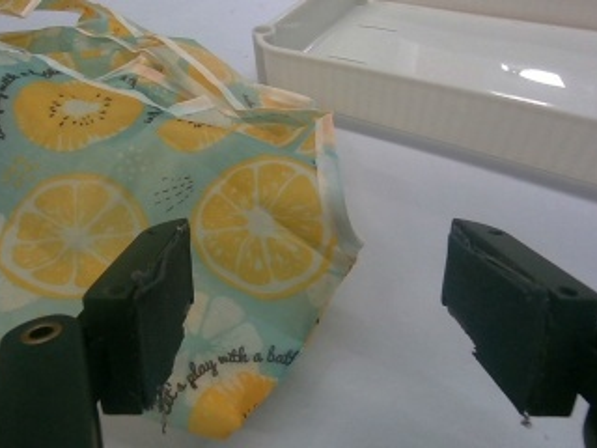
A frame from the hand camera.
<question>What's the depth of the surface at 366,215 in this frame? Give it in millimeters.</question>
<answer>About 214 mm.</answer>
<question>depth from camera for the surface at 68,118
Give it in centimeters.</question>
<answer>About 15.4 cm.</answer>
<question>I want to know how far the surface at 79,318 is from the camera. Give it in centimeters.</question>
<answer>About 6.6 cm.</answer>
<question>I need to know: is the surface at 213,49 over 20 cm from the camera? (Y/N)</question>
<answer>Y.</answer>
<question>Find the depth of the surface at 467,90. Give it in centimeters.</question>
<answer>About 21.4 cm.</answer>
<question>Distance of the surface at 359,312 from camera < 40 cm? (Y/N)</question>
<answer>Y.</answer>
